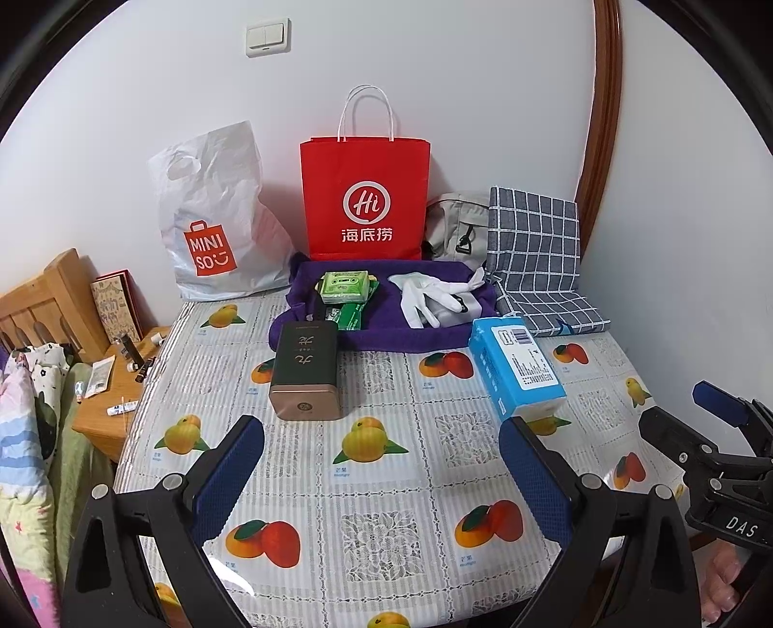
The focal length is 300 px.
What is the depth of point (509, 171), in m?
0.60
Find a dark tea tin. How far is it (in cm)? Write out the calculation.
Position in the image: (304, 369)
Edge pixels: (273, 372), (337, 370)
Span in pixels = √((337 − 273)² + (372 − 370)²) = 64 px
True span ≈ 7.7 cm
Distance from the camera = focal length × true span / span in pixels = 300 × 7.7 / 64 = 36.1 cm
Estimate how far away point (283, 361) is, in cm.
34.9
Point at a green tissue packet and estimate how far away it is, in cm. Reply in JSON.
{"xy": [346, 285], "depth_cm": 47.8}
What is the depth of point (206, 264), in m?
0.45
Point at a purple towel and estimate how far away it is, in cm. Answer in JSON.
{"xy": [381, 333], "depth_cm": 43.3}
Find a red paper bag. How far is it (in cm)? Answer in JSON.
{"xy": [365, 198], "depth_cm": 49.8}
